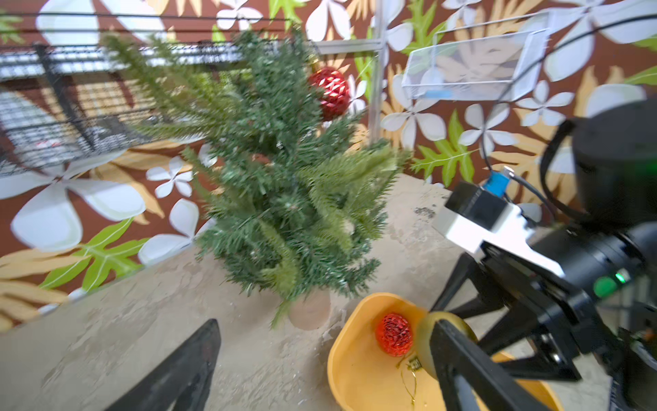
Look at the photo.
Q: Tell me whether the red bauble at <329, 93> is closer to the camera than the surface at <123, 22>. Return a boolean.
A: True
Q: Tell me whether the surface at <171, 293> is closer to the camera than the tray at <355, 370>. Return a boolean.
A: False
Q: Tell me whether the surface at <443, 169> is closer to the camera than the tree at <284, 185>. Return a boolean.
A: False
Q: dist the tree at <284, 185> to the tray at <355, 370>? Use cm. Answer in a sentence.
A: distance from the tree at <284, 185> to the tray at <355, 370> is roughly 27.9 cm
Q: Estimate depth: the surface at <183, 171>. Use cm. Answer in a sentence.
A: From the lens, the surface at <183, 171> is about 54.8 cm away.
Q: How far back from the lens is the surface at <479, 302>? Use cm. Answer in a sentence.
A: The camera sees the surface at <479, 302> at a depth of 24.1 cm.
